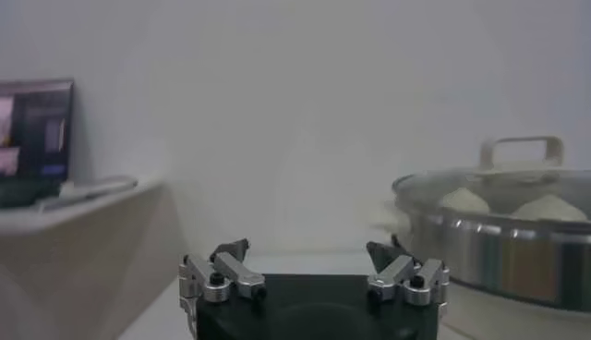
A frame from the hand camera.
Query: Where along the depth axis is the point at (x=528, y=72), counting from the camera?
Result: 25 inches
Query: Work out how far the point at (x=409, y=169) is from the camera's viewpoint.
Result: 27 inches
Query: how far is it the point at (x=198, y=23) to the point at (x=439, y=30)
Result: 21 inches
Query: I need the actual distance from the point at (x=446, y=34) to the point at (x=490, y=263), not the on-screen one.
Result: 21 inches
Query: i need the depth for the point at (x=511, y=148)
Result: 26 inches
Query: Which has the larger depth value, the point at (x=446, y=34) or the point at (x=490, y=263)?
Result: the point at (x=446, y=34)
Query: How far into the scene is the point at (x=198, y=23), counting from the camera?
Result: 27 inches
